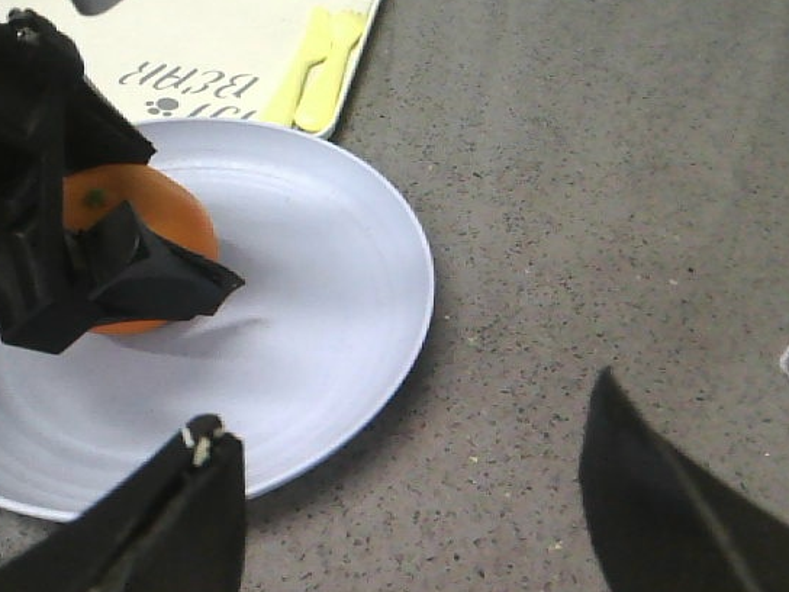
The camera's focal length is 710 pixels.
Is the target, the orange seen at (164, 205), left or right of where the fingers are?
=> Looks like left.
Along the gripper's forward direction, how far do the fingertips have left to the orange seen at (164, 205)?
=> Roughly 188 millimetres ahead of the tips.
